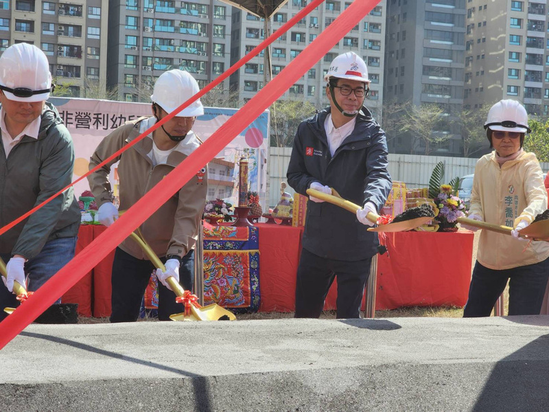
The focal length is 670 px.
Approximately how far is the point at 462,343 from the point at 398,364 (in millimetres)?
370

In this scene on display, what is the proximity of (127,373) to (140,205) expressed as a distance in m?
0.32

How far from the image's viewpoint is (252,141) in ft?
25.0

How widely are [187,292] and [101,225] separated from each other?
2.63m

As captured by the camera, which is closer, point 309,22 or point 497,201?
point 497,201

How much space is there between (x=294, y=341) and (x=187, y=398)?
477 millimetres

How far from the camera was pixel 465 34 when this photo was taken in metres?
59.2

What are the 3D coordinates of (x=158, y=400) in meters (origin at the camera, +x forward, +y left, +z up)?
(1.24, 0.22, -0.36)

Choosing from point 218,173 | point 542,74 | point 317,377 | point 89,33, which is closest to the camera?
point 317,377

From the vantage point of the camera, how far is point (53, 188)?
2.62 metres

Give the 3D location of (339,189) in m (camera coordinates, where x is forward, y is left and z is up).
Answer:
(2.93, -0.29, 0.07)

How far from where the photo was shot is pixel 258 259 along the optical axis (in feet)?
17.9

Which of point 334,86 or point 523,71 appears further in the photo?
point 523,71

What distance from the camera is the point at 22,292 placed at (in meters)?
2.36

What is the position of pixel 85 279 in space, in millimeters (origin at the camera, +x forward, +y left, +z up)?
(5027, 1429, -552)

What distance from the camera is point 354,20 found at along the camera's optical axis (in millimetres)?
1491

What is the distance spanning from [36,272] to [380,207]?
1403mm

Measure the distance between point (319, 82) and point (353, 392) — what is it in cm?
5281

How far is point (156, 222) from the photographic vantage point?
292 cm

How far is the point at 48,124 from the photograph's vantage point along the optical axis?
8.77 ft

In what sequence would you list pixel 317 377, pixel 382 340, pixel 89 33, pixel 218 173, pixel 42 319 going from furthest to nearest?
1. pixel 89 33
2. pixel 218 173
3. pixel 42 319
4. pixel 382 340
5. pixel 317 377

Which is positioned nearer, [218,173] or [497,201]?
[497,201]

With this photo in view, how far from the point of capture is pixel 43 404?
3.88 feet
